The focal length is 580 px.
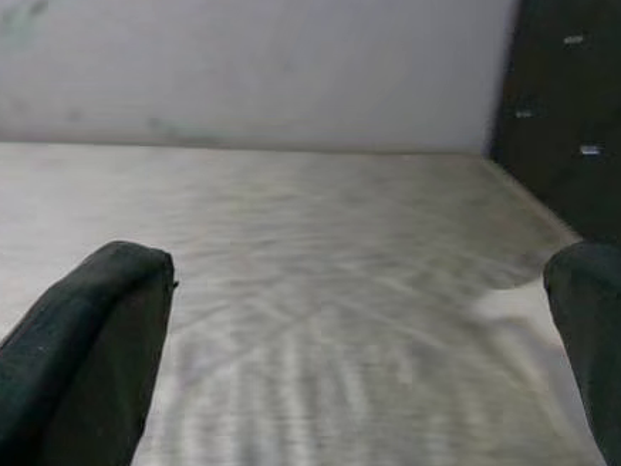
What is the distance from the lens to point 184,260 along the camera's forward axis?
0.91 meters

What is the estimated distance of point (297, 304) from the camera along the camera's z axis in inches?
32.59

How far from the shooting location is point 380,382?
0.69m

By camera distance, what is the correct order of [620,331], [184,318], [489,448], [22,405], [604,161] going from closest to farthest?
[22,405]
[620,331]
[489,448]
[184,318]
[604,161]

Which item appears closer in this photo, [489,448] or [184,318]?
[489,448]

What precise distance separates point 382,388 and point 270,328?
0.571ft

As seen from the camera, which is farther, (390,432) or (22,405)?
(390,432)

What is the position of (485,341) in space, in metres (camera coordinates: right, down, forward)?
(0.237, 0.147, 0.780)

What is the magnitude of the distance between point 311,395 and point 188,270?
0.32 meters

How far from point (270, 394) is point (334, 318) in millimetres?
172

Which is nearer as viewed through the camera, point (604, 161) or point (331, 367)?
point (331, 367)

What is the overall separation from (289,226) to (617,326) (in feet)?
3.15

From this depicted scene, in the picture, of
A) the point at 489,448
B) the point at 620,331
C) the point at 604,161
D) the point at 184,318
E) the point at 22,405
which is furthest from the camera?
the point at 604,161

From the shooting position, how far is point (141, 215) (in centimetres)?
104.1

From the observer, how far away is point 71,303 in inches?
2.82

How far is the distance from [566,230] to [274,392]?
27.61 inches

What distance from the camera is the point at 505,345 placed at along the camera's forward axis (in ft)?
2.41

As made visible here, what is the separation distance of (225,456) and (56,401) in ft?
1.85

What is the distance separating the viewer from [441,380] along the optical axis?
27.81 inches

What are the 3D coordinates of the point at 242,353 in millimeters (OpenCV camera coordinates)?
(-85, 150, 724)

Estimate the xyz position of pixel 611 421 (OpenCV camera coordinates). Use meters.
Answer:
(0.045, 0.028, 0.085)

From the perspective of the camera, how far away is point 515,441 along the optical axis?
0.63m

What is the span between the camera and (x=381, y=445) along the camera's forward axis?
60.9cm
